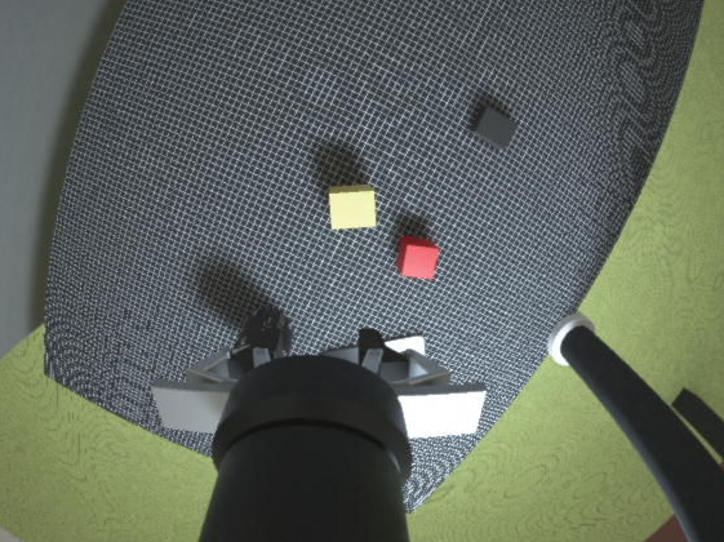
Is the gap between the camera and the block @ (352,207) smaller than 600 mm? Answer: Yep.
Compute the depth difference, pixel (564,463) minus pixel (302,187). Reply in plain English. Answer: The distance from the camera to pixel (564,463) exceeds that to pixel (302,187) by 1362 mm.
Along the viewing direction, how far away is pixel (173,329)? Reply in plain English. Answer: The camera's distance to pixel (173,329) comes out to 527 mm.
Relative to the camera, is pixel (716,436) farther off than pixel (298,263)? Answer: Yep.
Please estimate how far pixel (707,248) lies from the block @ (352,207). Reply in plain English. Answer: Straight-line distance, pixel (707,248) to the block @ (352,207): 2077 mm.
